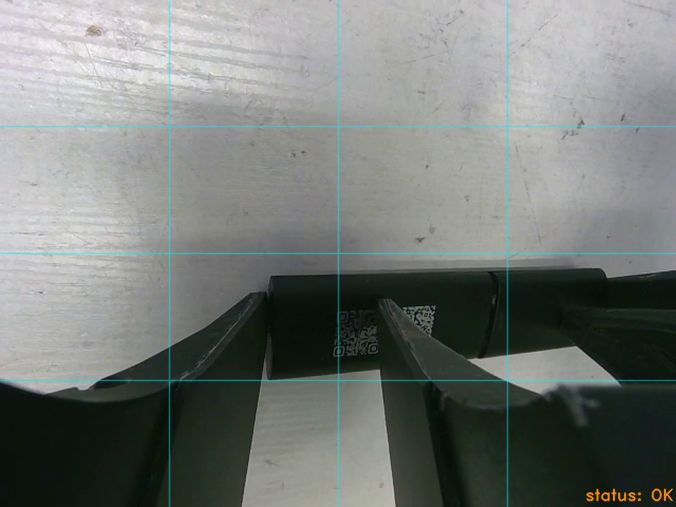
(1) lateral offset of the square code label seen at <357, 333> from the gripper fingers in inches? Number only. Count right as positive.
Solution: 0.5
